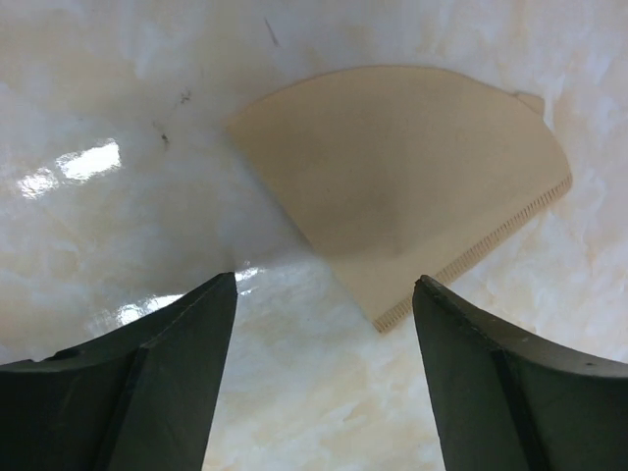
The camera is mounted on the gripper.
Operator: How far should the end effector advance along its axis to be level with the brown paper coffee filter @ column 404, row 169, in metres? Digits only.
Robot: 0.038
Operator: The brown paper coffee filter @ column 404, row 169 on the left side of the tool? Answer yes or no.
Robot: no
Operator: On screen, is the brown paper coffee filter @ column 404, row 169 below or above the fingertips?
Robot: above
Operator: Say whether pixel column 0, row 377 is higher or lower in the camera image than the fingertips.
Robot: lower
